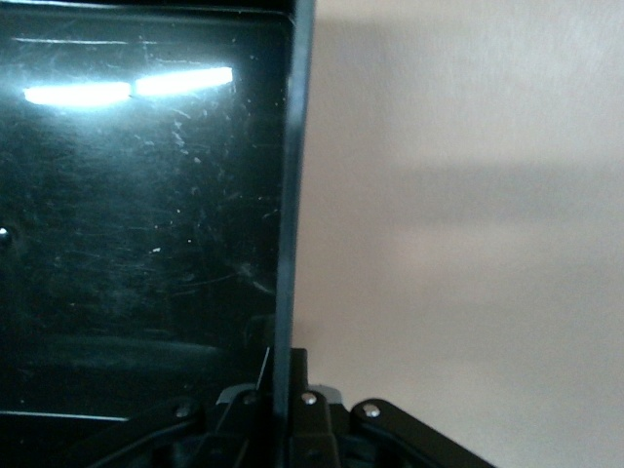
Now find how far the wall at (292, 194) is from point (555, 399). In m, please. 0.213 meters
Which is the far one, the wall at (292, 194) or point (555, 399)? point (555, 399)
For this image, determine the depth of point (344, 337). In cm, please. 20.5 centimeters
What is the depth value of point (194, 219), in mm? 192 millimeters
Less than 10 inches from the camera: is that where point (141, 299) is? yes
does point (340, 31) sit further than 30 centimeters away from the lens no
